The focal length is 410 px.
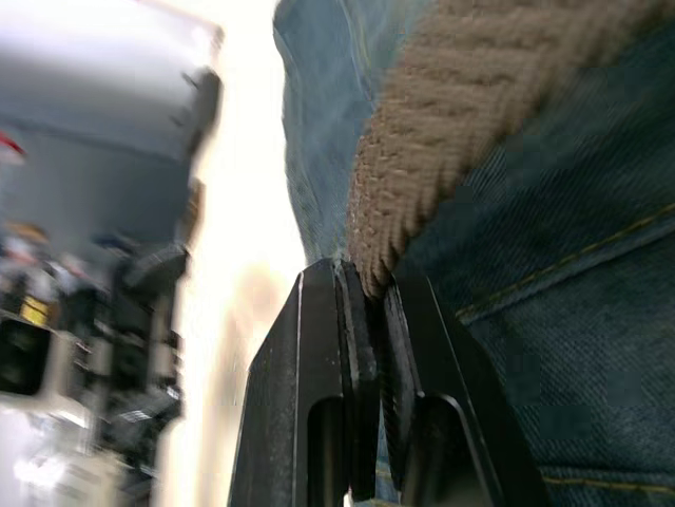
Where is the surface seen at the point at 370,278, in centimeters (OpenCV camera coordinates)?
(0.7, 0.6, 7.7)

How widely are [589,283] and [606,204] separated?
0.017 meters

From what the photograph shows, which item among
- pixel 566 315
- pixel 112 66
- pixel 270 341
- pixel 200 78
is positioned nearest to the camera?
pixel 270 341

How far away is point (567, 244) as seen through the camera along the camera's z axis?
0.092 metres

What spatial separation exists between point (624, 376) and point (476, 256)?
42 millimetres

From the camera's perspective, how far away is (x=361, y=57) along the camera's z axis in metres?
0.208

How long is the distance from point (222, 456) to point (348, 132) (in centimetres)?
28.1

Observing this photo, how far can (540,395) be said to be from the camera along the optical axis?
0.298 feet

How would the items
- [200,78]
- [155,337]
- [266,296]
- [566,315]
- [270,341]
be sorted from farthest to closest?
[200,78]
[266,296]
[155,337]
[566,315]
[270,341]

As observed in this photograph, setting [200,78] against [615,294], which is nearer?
[615,294]

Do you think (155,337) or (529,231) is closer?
(529,231)

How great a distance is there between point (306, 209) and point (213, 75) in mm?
485

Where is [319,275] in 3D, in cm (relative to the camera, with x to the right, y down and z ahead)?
(-0.3, 0.5, 7.4)

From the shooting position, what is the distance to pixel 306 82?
0.903 feet

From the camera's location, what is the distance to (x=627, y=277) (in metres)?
0.081

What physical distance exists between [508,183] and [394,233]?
42 millimetres

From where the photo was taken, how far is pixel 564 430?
86mm

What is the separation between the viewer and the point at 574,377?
0.282 feet

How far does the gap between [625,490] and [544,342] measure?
3.0 centimetres

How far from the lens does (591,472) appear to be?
81 mm

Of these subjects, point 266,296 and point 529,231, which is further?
point 266,296

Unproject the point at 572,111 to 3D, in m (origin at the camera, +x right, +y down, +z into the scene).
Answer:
(0.053, -0.030, 0.091)

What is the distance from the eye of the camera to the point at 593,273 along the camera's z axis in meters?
0.087
